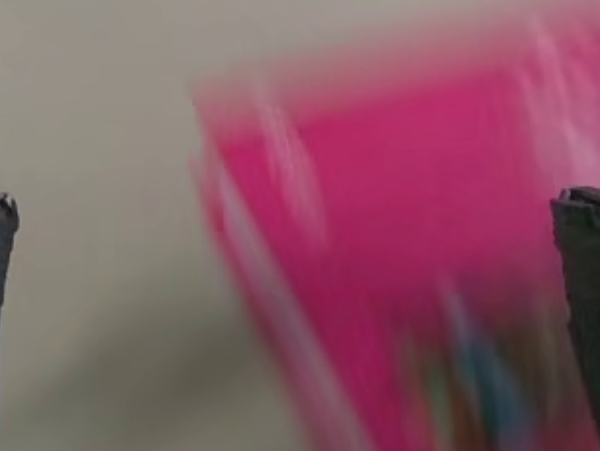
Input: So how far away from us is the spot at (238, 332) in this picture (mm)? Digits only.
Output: 145
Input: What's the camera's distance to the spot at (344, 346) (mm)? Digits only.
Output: 140
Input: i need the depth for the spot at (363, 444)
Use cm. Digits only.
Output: 13.2
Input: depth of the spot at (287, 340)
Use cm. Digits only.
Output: 14.2
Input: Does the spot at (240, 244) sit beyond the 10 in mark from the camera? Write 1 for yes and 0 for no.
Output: 0
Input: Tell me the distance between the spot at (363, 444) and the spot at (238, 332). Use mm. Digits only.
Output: 29
